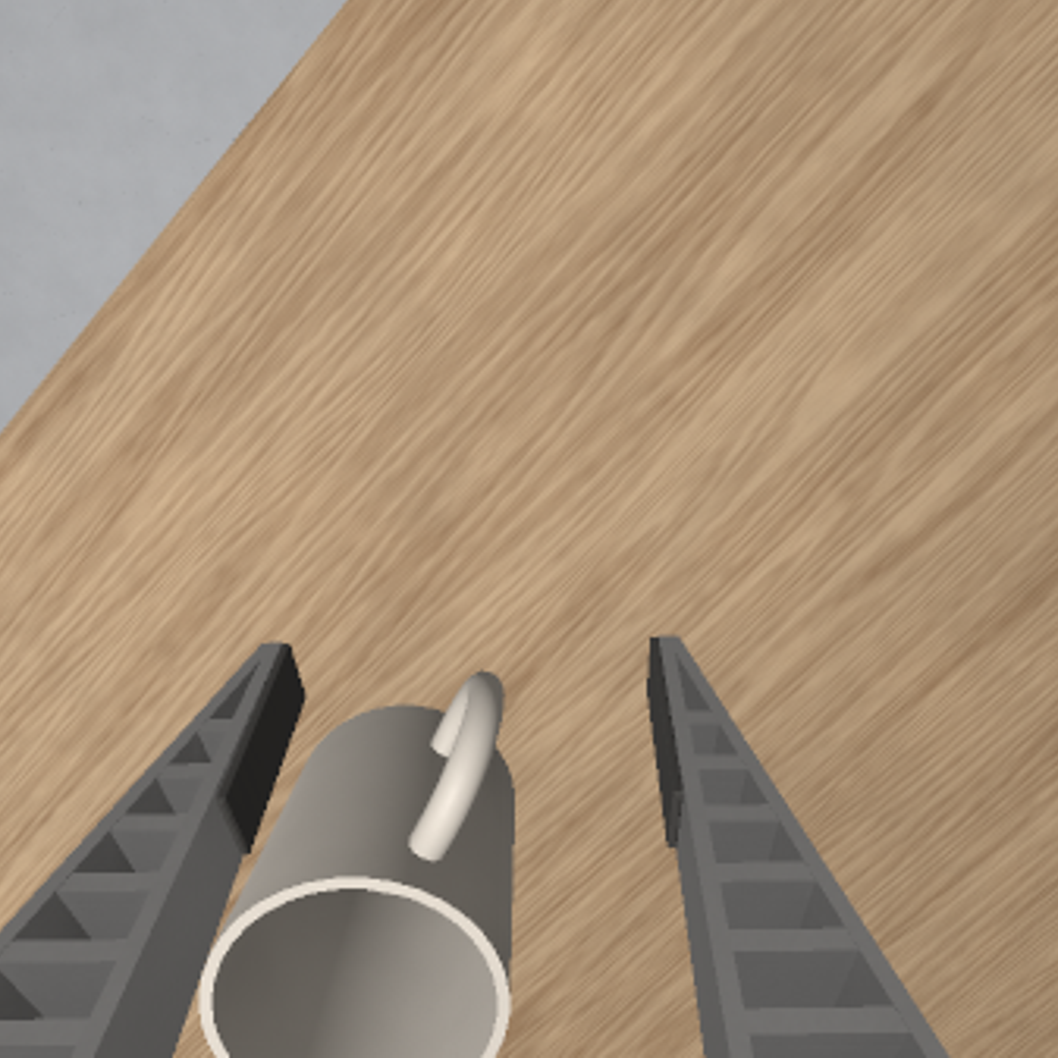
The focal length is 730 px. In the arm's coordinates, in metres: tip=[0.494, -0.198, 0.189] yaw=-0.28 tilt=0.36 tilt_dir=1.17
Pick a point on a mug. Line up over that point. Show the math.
Mug: pixel (368, 943)
Where the gripper would land: (497, 513)
Gap right in the picture ≈ -0.045 m
Gap up in the picture ≈ -0.134 m
Picture right, in the arm's axes = (cos(yaw), sin(yaw)) = (cos(-0.28), sin(-0.28)) = (0.961, -0.276)
Picture up, in the arm's axes = (-sin(yaw), cos(yaw)) = (0.276, 0.961)
Move = gap right × picture right + gap up × picture up = -0.045 × (0.961, -0.276) + (-0.134) × (0.276, 0.961) = (-0.080, -0.116) m
Target = tip + move = (0.494, -0.198) + (-0.080, -0.116) = (0.414, -0.314) m
Length of the move = √((-0.080)² + (-0.116)²) = 0.141 m
Already lined up (within 0.02 m)? 0.141 ≥ 0.02, so no
